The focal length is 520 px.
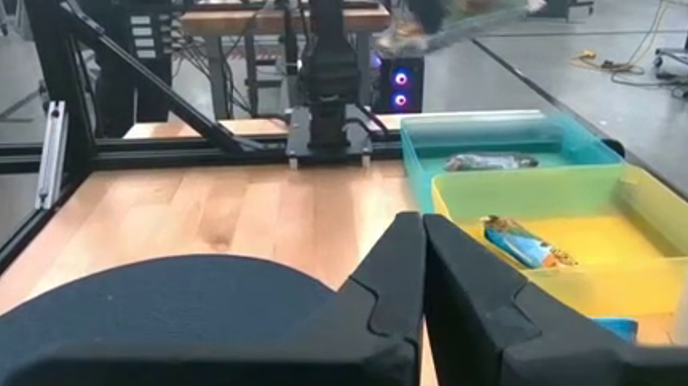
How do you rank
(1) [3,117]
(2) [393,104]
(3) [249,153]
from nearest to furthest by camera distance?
(3) [249,153] < (2) [393,104] < (1) [3,117]

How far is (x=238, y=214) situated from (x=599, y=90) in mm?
3817

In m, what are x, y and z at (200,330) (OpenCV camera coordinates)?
(-0.127, 0.122, 0.474)

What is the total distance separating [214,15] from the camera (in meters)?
1.87

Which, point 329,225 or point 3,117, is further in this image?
point 3,117

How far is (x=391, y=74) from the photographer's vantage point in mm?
2803

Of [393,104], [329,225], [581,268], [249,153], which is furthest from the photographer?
[393,104]

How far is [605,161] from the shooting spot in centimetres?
65.3

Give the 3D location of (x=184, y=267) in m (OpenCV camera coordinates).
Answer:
(-0.167, 0.077, 0.555)

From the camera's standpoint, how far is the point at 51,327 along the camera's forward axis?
18.95 inches

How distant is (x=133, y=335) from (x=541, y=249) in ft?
1.30

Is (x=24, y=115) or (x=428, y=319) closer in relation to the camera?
(x=428, y=319)

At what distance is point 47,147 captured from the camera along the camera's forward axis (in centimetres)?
69.7

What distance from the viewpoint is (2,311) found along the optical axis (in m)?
0.51

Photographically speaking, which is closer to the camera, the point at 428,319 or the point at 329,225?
the point at 428,319

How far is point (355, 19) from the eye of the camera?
1.35 m

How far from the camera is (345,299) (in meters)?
0.07

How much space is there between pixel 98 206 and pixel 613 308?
0.61 meters

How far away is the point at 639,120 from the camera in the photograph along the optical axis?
10.678 ft

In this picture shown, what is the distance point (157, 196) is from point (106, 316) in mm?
232

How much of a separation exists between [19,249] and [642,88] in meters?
4.24

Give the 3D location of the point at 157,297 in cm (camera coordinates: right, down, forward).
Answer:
(-18.0, 10.0, 51.3)

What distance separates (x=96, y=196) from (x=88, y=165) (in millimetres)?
84
